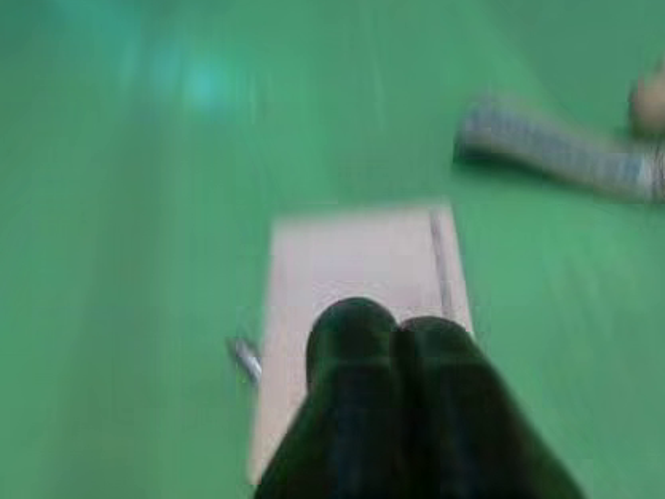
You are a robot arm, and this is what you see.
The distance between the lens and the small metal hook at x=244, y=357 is 6.8 inches.
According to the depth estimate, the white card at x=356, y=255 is 7.4 inches from the camera.
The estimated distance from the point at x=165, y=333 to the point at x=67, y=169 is 3.7 inches.
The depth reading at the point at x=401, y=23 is 10.9 inches.
